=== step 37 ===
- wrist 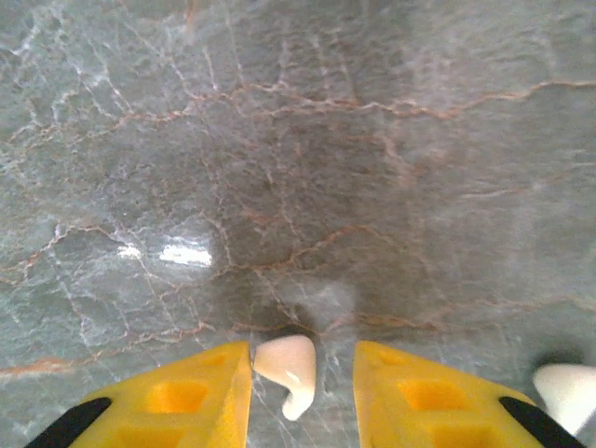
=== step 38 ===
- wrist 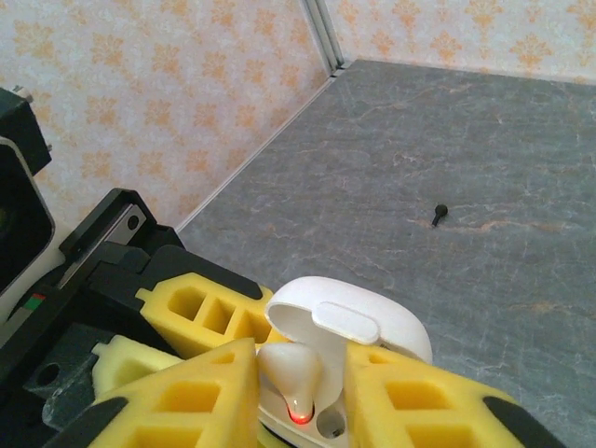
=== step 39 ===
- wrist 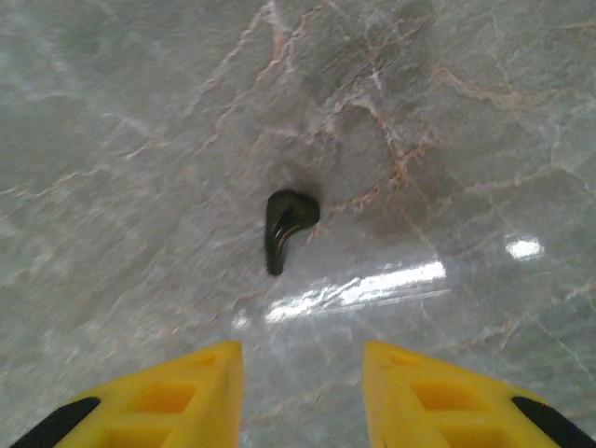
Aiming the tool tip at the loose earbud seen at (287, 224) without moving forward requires 5 millimeters to the left and 23 millimeters up.
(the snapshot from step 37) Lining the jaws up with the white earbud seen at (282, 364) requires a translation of 5 millimeters to the left and 1 millimeter down.
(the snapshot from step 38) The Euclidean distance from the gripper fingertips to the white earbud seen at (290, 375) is 7 millimeters.
